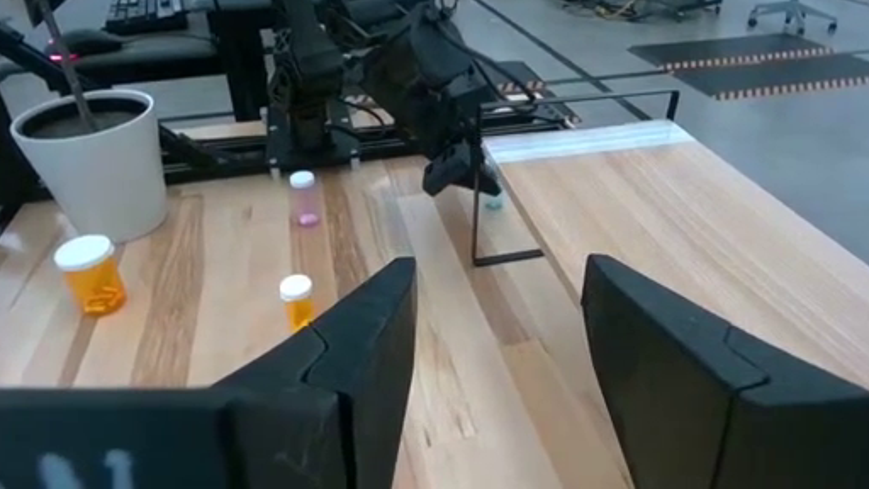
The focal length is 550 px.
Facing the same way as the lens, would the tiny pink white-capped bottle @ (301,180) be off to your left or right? left
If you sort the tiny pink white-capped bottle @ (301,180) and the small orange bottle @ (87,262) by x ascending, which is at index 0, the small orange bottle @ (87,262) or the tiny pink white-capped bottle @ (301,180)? the small orange bottle
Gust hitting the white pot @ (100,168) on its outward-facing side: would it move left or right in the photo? right
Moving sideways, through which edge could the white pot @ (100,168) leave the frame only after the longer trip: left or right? right
